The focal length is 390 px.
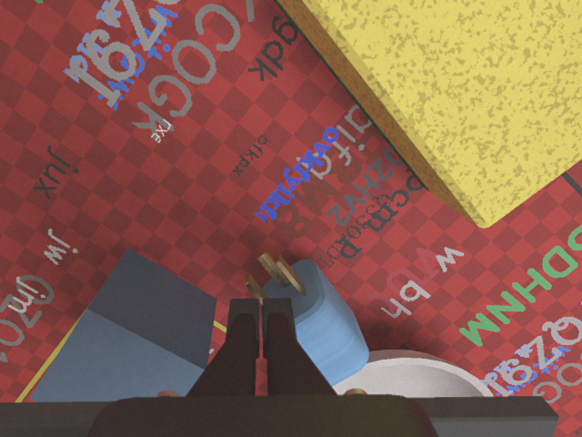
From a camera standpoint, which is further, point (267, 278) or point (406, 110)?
point (267, 278)

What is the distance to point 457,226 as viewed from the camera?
0.157 m

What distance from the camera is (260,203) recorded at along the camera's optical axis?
0.480 ft

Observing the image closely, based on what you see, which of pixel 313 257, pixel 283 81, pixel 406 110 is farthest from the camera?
pixel 313 257

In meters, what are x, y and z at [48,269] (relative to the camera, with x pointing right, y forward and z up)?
(-0.095, 0.148, -0.020)

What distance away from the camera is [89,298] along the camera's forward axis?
0.504ft

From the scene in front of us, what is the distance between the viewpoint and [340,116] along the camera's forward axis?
0.451 ft

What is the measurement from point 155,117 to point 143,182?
2.4 centimetres

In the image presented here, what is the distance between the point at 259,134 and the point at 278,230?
37mm

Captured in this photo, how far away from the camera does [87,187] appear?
13.8 cm

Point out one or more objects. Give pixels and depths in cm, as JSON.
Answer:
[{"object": "sponge", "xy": [486, 86], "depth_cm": 9.9}, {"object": "cube", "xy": [134, 338], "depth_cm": 11.5}, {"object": "charger", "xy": [316, 315], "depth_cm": 12.4}]

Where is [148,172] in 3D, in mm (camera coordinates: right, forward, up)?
(-51, 138, 16)

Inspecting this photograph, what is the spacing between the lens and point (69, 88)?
0.411ft

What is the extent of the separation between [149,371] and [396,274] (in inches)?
3.92

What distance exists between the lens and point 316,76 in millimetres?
132

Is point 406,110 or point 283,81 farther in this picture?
point 283,81

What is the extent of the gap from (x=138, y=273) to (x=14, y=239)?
0.051m

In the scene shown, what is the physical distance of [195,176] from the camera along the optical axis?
140 millimetres
